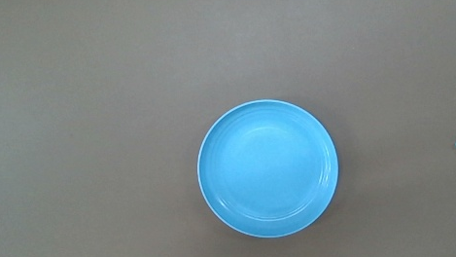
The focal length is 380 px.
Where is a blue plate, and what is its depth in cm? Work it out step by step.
Pixel: (267, 160)
Opposite edges: (205, 137), (330, 200)
Size in the image = √((330 − 205)² + (200 − 137)²) = 140 px
True size ≈ 19.8 cm
Distance = focal length × true size / size in the image = 380 × 19.8 / 140 = 53.7 cm
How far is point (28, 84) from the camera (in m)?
0.547
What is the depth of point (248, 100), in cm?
54.1
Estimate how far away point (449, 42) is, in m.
0.519
